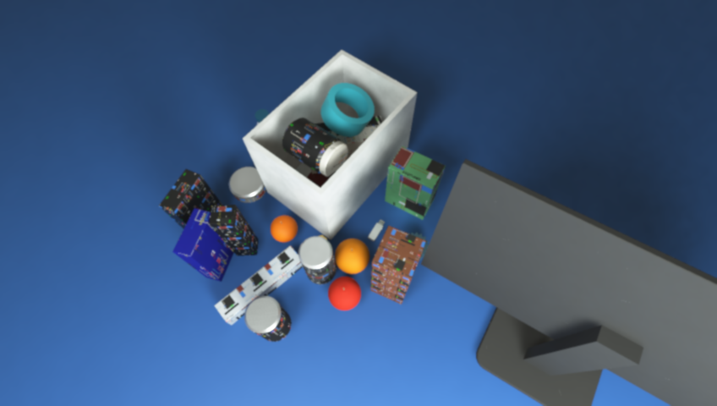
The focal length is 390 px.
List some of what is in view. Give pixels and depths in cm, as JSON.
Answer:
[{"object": "can", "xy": [247, 184], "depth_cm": 91.8}, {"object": "box", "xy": [233, 229], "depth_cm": 74.3}, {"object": "jar", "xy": [314, 146], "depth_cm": 73.1}]

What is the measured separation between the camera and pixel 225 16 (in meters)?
1.234

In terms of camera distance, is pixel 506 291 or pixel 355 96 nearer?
pixel 506 291

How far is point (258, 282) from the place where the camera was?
2.656 ft

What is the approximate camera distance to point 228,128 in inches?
40.83

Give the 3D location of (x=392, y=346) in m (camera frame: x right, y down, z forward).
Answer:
(0.069, 0.289, 0.786)

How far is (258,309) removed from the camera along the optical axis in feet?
2.305

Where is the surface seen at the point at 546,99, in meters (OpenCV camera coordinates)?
(0.514, -0.283, 1.066)

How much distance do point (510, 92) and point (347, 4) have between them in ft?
1.934

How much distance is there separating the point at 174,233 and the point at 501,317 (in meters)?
0.745

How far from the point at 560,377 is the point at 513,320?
0.419 feet

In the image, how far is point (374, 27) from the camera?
120.2 cm

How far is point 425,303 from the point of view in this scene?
824mm

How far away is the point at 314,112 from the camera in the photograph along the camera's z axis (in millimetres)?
890

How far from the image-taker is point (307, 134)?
74.2cm

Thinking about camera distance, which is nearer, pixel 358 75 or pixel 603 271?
pixel 603 271

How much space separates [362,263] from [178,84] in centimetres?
75.8

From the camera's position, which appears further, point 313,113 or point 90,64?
point 90,64
